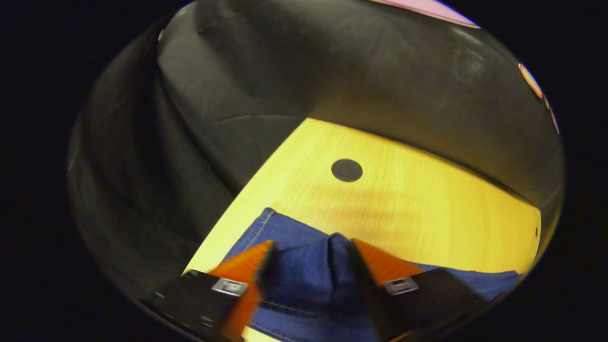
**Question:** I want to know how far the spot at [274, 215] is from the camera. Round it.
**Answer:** Roughly 22 centimeters.

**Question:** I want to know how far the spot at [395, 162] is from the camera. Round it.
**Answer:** Roughly 28 centimeters.

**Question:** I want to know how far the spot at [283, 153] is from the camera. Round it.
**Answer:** Roughly 31 centimeters.

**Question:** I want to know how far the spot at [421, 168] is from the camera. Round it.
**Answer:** Roughly 27 centimeters.

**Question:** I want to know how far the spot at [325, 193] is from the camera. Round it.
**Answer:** Roughly 25 centimeters.

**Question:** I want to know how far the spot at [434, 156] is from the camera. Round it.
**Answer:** Roughly 29 centimeters.

